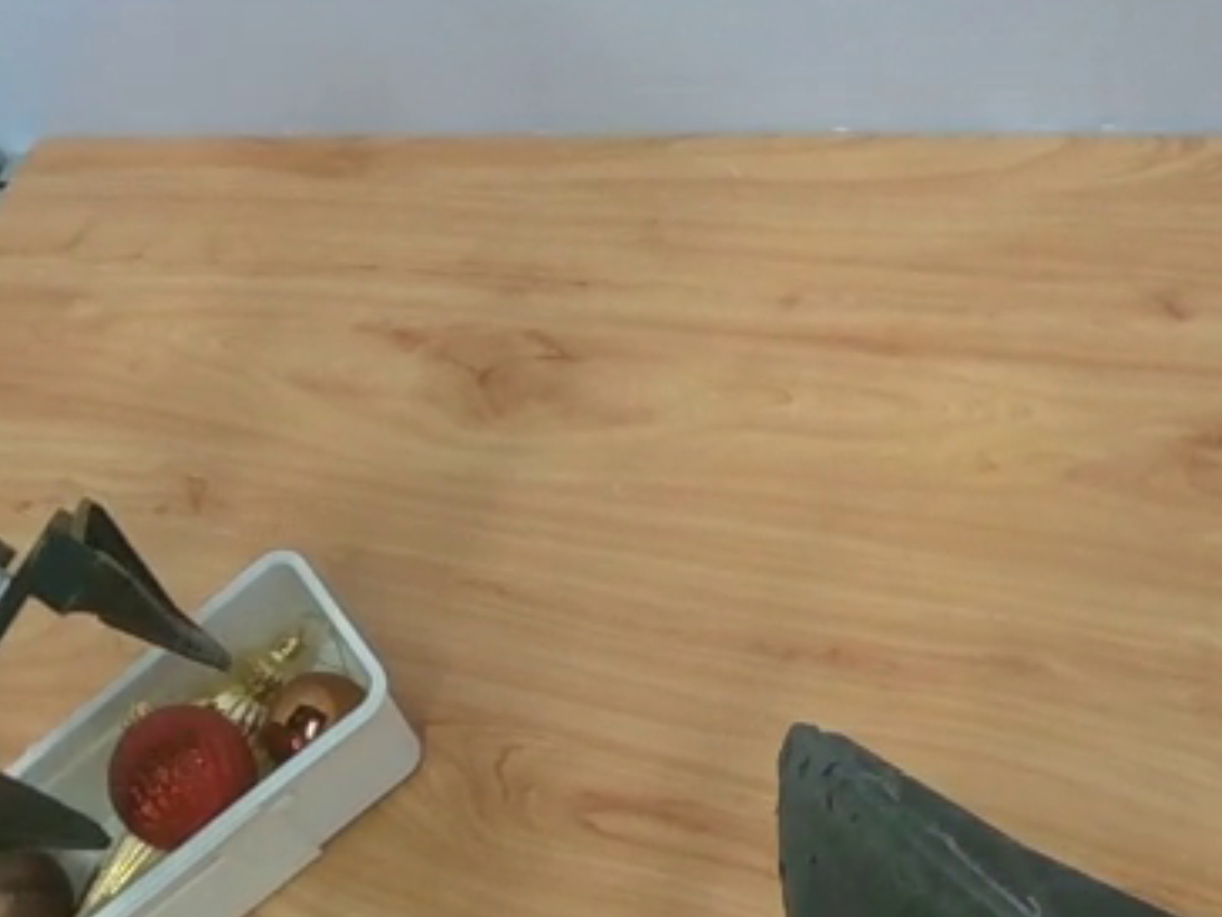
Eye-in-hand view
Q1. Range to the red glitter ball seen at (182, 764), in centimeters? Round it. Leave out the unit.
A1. 55

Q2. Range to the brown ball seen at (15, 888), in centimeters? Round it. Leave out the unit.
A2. 59

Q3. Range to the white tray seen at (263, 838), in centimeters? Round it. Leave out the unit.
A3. 56

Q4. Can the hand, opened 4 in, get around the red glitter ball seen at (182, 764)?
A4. Yes

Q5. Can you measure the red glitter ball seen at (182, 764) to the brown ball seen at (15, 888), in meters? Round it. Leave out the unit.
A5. 0.10

